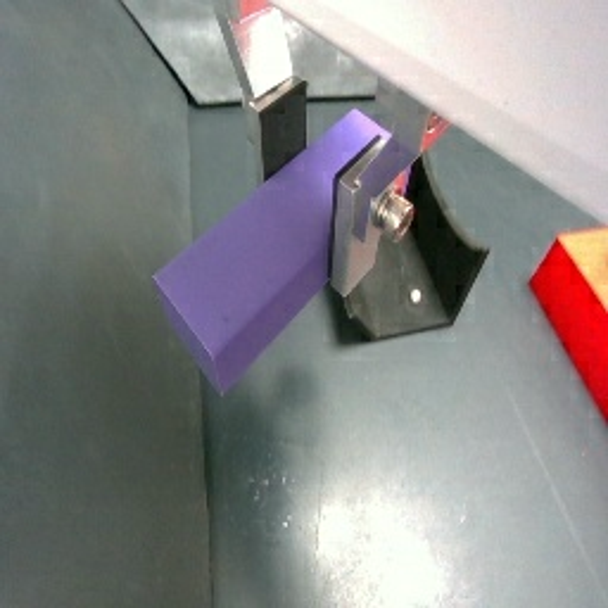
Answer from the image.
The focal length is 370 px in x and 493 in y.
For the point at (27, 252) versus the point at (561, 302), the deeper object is the point at (561, 302).
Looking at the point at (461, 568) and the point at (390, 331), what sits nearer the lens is the point at (461, 568).
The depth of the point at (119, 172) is 0.31 meters.
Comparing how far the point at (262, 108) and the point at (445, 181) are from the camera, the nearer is the point at (262, 108).
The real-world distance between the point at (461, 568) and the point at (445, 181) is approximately 0.32 meters.
